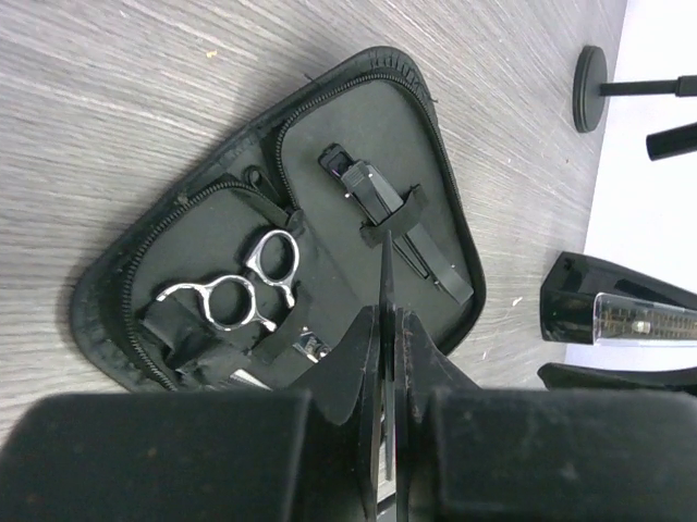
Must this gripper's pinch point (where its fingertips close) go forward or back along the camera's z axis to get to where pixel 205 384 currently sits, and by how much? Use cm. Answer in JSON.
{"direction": "forward", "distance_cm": 4.7}

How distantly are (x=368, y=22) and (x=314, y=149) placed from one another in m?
0.093

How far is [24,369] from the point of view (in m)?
0.162

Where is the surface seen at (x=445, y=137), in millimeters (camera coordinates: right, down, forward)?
(73, -92, 344)

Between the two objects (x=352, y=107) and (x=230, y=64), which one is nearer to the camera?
(x=230, y=64)

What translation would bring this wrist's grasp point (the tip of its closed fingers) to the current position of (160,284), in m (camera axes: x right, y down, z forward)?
(-0.083, -0.010, 0.039)

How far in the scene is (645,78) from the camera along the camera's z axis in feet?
2.379

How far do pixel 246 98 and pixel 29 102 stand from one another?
0.267 feet

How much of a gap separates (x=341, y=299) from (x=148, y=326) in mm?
118

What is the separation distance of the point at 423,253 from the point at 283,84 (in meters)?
0.119

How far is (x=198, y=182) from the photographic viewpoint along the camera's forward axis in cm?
19.3

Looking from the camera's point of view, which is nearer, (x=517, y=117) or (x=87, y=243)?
(x=87, y=243)

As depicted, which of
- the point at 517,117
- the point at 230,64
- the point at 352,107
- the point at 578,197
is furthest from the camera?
the point at 578,197

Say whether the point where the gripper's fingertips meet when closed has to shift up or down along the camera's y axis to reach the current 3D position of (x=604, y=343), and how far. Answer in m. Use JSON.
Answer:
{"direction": "down", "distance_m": 0.087}

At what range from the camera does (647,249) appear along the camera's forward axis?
27.71 inches

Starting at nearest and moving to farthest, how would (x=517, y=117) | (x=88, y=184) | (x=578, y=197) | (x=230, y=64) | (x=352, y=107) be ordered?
(x=88, y=184) < (x=230, y=64) < (x=352, y=107) < (x=517, y=117) < (x=578, y=197)

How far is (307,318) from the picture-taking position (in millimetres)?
250

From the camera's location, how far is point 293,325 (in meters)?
0.239

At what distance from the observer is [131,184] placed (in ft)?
0.586

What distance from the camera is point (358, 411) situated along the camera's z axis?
7.9cm

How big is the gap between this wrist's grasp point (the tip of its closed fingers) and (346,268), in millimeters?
123

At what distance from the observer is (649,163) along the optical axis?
27.89 inches

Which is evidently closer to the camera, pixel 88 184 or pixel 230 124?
pixel 88 184

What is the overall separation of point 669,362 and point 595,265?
0.187 meters

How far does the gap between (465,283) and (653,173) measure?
0.598m

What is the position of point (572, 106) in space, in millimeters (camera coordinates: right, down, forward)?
(287, -199, 576)

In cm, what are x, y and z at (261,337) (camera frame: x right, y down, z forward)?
(-4.1, 3.7, 22.9)
